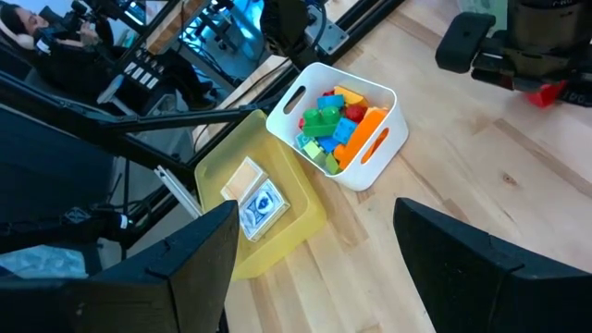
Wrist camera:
<question>distance the yellow tray at (305, 217) and the white tub at (375, 157)
Use metres. Number only.</question>
<answer>0.123</answer>
<question>Which is closest to the camera between the point at (314, 51) and the yellow tray at (305, 217)?</question>
<answer>yellow tray at (305, 217)</answer>
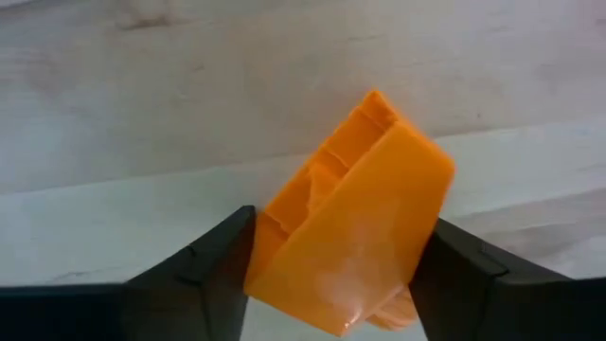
<question>distance the point at (233, 95) and the orange block at (350, 227)
Use metres. Number only.</question>
<answer>0.052</answer>
<question>Which is closest to the camera between the point at (233, 95) and the point at (224, 315)?</question>
<answer>point at (224, 315)</answer>
